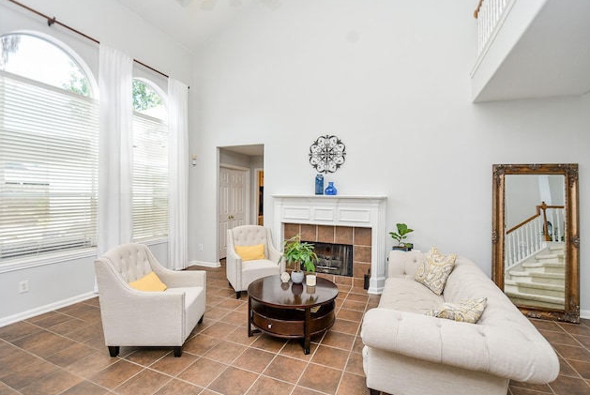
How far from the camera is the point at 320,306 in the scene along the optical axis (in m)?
2.69

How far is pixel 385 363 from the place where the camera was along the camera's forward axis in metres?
1.73

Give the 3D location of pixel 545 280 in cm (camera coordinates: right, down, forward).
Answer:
(302, 100, 347)

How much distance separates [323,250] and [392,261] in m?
1.39

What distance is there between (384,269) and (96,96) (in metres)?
4.62

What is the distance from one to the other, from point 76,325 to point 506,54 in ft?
16.1

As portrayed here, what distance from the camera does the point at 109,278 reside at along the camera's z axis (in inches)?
90.3

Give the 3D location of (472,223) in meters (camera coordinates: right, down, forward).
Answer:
(2.39, 0.35, 3.87)

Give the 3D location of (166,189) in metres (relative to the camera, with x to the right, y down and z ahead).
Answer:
(-2.22, -0.13, 4.95)

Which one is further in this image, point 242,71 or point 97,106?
point 242,71

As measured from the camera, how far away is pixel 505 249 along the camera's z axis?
3668mm

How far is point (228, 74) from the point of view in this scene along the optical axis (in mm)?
5298

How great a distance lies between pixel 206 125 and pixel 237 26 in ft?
6.12

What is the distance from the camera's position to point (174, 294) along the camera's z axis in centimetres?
235

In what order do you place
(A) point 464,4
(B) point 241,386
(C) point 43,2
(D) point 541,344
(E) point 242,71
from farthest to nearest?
(E) point 242,71 > (A) point 464,4 > (C) point 43,2 > (B) point 241,386 > (D) point 541,344

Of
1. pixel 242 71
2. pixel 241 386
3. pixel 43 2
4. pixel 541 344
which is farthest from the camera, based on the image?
pixel 242 71

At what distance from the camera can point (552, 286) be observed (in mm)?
3431

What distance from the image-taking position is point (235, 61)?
524 cm

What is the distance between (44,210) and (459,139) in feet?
17.2

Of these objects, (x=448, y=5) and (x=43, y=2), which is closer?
(x=43, y=2)

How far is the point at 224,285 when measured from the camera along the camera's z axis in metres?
4.29

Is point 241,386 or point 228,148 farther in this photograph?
point 228,148

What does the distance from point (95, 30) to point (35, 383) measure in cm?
397
